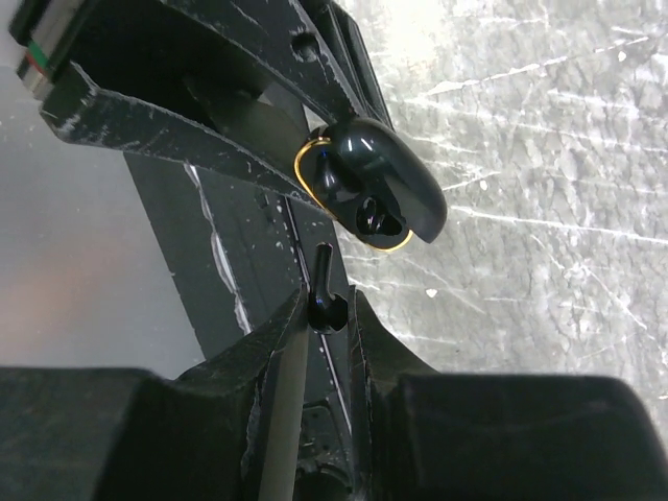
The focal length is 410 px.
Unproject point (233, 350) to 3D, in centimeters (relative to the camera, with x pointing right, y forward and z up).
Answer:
(-2.4, 9.1, -2.3)

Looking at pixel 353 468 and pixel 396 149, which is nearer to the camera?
pixel 353 468

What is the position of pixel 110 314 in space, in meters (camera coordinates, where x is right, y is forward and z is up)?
(-0.223, 0.392, -0.064)

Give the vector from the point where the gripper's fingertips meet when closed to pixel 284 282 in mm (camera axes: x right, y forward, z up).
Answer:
(-48, 230, -13)

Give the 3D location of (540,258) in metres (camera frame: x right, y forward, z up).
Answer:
(0.179, 0.369, -0.009)

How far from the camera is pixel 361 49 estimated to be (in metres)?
0.168

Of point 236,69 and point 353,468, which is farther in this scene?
point 236,69

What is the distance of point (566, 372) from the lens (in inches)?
15.81

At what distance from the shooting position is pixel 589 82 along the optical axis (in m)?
0.327

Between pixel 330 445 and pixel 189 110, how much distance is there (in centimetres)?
38.1

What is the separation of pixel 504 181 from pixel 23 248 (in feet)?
1.435

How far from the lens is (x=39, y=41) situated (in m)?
0.103

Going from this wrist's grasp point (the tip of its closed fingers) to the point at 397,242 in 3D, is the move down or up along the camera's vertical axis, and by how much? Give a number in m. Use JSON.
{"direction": "up", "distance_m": 0.021}

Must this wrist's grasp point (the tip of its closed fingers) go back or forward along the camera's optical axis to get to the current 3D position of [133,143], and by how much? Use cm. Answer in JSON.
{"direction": "back", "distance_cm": 2.7}

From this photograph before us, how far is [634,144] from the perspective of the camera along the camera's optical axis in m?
0.340

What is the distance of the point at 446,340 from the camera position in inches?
15.52

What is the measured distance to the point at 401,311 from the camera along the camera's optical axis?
386 mm

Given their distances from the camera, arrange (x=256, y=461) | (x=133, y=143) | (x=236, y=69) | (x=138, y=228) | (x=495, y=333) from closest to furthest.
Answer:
(x=256, y=461) → (x=133, y=143) → (x=236, y=69) → (x=138, y=228) → (x=495, y=333)

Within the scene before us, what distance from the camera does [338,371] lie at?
414mm

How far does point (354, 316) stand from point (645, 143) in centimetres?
35.2

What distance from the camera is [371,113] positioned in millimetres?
168

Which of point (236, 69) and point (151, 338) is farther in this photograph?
point (151, 338)

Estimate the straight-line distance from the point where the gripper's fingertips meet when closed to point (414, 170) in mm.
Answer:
55

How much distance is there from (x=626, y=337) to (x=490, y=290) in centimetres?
14.5

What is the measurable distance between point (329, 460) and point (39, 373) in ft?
1.453

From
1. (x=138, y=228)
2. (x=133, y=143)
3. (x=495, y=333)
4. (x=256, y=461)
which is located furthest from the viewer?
(x=495, y=333)

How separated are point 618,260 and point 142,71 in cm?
40.1
